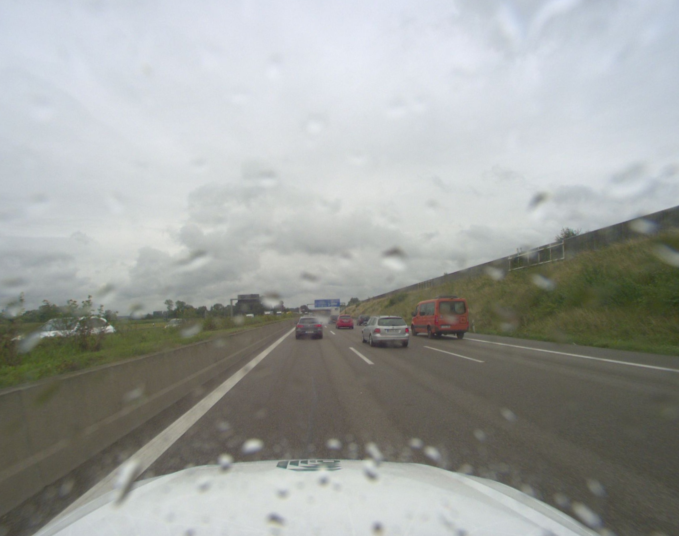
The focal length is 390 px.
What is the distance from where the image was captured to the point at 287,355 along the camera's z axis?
46.6 ft

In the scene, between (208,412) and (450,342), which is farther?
(450,342)

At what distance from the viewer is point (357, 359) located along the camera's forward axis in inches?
500

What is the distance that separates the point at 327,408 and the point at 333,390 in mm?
1401

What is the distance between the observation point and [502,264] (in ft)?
176

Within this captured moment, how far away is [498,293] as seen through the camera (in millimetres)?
43300

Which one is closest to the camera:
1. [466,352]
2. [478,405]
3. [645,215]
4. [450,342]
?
[478,405]

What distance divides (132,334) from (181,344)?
2.87 m

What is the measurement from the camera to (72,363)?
4894 mm

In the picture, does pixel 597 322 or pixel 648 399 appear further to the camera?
pixel 597 322

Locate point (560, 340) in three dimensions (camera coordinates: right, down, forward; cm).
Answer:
(1133, 383, 2110)

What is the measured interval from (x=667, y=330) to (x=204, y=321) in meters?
21.0

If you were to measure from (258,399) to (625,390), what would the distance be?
6.97 m

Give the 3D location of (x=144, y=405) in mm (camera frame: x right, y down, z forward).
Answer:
(-2843, 1964, 5209)

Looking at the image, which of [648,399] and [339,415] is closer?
[339,415]

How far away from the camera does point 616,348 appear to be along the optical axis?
677 inches

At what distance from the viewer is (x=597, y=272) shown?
94.0 feet

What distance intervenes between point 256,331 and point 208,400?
461 inches

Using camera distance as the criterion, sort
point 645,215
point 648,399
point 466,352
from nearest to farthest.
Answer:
1. point 648,399
2. point 466,352
3. point 645,215

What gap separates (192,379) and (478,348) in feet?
42.2

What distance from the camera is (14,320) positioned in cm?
575

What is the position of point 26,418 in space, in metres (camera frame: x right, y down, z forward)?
(-2.80, 1.32, 3.09)

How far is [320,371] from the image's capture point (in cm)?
995
